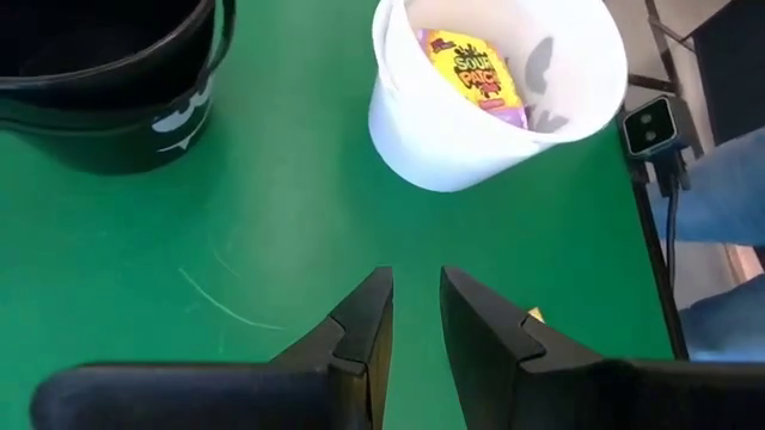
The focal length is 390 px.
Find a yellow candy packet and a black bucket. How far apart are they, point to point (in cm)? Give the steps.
Yellow candy packet: pixel (466, 60), depth ~ 25.5 cm
Black bucket: pixel (99, 87), depth ~ 15.0 cm
Offset across the image ~ 17.4 cm
Depth offset = 25.5 - 15.0 = 10.5 cm
Straight-line distance = sqrt(offset across the image**2 + depth offset**2) = sqrt(17.4**2 + 10.5**2) = 20.3 cm
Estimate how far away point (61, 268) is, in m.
0.212
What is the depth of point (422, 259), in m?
0.277
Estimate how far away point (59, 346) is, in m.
0.201
